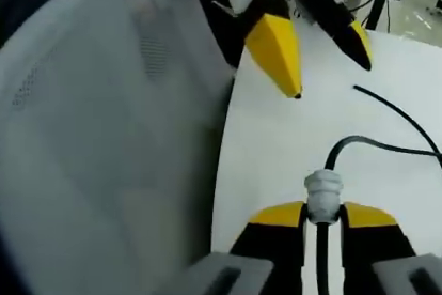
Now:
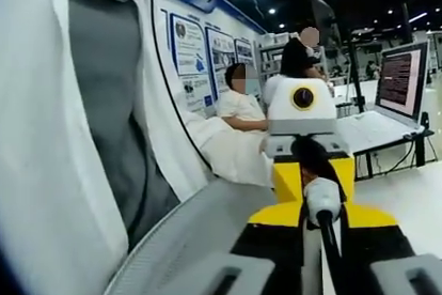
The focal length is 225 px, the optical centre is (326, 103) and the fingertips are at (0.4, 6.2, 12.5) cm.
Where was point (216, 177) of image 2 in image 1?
out of view
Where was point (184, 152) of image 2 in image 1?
out of view
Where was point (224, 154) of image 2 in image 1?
out of view
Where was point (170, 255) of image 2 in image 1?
[37, 53]
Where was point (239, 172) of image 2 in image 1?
out of view
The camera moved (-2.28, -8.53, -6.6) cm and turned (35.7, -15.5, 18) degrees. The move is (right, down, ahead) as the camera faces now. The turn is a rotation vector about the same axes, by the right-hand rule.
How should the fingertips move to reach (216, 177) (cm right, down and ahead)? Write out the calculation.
Same point in image 1: out of view, so can't triangulate
Estimated depth ≈ 29.1 cm
Right of the camera ≈ -16.3 cm
Down from the camera ≈ 11.0 cm
Offset = (right, down, depth) − fingertips = (-16.3, 11.0, 29.1) − (0.4, 6.2, 12.5) = (-16.7, 4.8, 16.6) cm
Between the fingers? no
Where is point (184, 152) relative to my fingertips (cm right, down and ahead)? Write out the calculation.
Same point in image 1: out of view, so can't triangulate
Estimated depth ≈ 26.0 cm
Right of the camera ≈ -19.6 cm
Down from the camera ≈ 6.8 cm
Offset = (right, down, depth) − fingertips = (-19.6, 6.8, 26.0) − (0.4, 6.2, 12.5) = (-20.0, 0.6, 13.5) cm
Between the fingers? no
